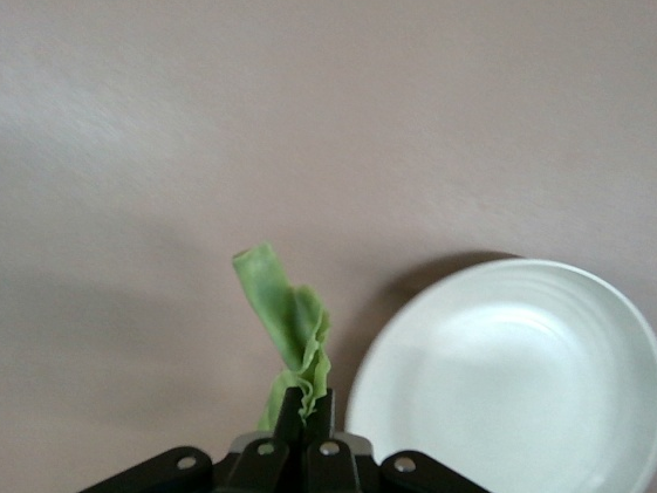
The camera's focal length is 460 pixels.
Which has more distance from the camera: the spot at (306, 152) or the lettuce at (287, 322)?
spot at (306, 152)
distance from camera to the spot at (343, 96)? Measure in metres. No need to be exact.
0.26
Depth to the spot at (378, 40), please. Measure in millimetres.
255
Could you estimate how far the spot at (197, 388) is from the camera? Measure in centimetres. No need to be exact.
27
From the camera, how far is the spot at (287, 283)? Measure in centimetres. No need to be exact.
17
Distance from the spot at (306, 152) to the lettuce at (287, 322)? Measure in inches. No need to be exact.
5
